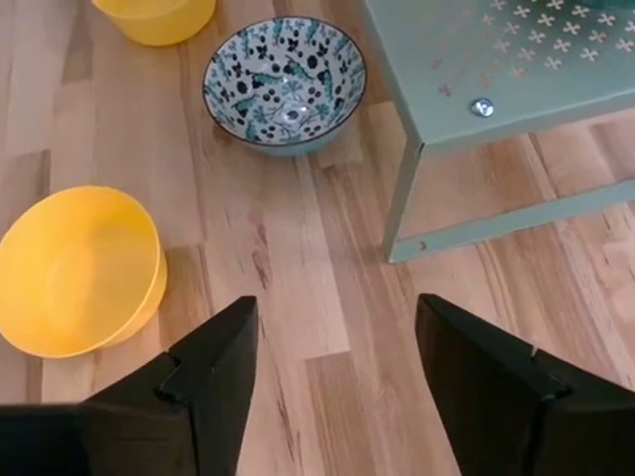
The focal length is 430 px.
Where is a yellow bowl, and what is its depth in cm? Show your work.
Position in the image: (77, 273)
Opposite edges: (52, 196), (94, 348)
Apparent span = sqrt((94 - 52)^2 + (348 - 196)^2) = 158 px
Real span: about 11.3 cm
Distance from the camera = focal length * real span / apparent span = 430 * 11.3 / 158 = 30.8 cm
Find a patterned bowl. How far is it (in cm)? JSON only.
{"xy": [286, 72], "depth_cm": 35.9}
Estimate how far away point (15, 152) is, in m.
0.382
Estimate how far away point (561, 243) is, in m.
0.307
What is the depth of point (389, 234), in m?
0.288
